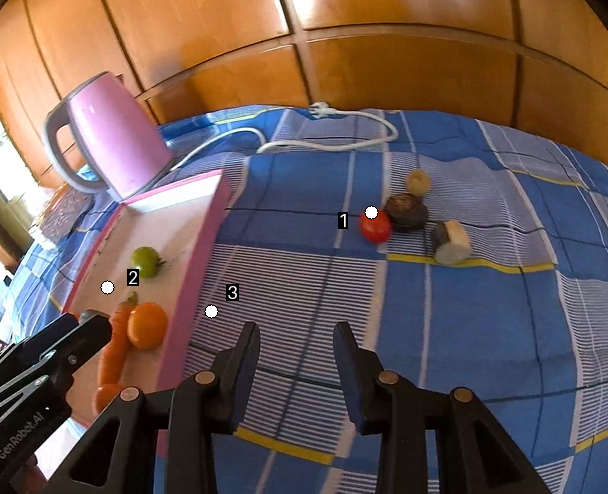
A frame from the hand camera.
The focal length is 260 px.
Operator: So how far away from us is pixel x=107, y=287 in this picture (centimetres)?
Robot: Approximately 23.9 cm.
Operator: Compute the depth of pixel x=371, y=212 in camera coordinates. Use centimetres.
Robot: Maybe 21.0 cm.
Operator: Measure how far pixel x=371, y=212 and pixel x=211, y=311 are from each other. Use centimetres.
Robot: It's about 15.6 cm.
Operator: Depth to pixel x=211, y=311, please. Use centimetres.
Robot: Somewhere near 19.6 cm.
